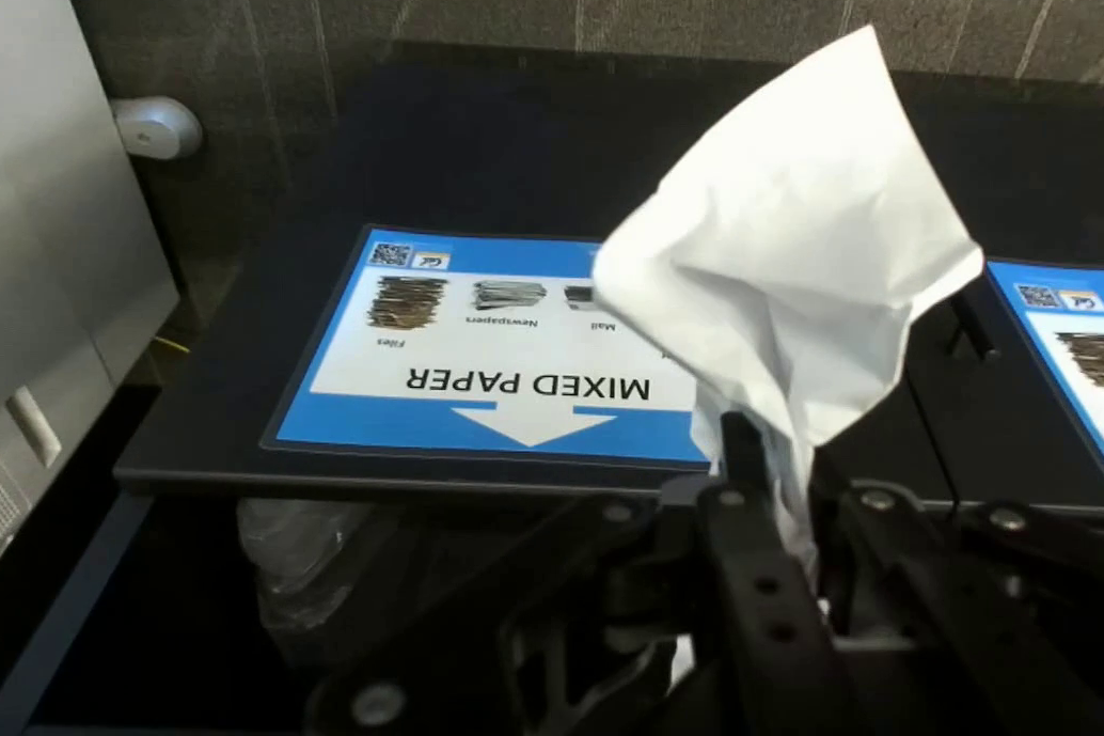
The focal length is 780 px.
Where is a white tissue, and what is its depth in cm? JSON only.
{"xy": [792, 248], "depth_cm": 14.6}
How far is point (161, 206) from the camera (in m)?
1.094
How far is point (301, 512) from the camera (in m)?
0.480
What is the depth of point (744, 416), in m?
0.151
